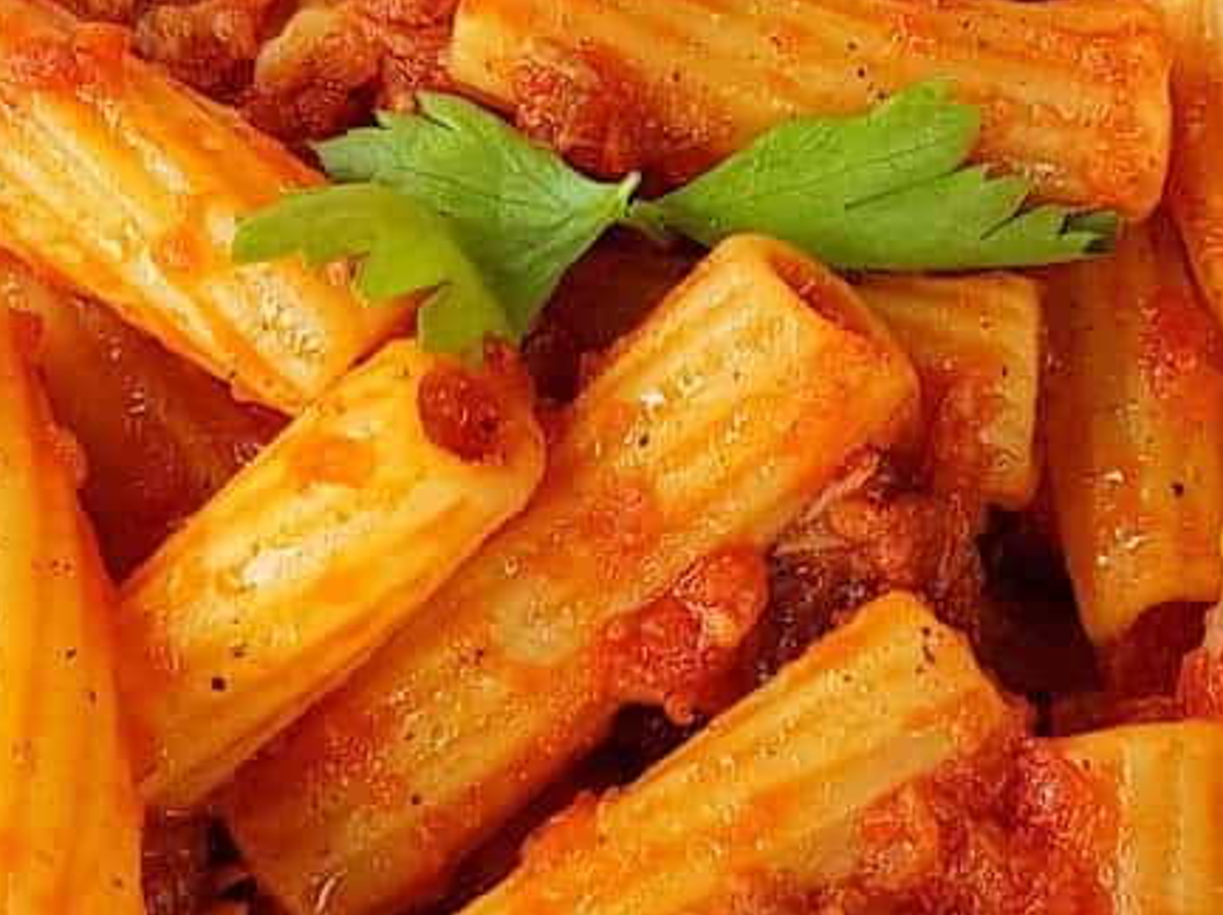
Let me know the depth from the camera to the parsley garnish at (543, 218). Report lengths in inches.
About 11.5 in.

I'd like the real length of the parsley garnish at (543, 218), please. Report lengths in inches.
About 2.1 in.

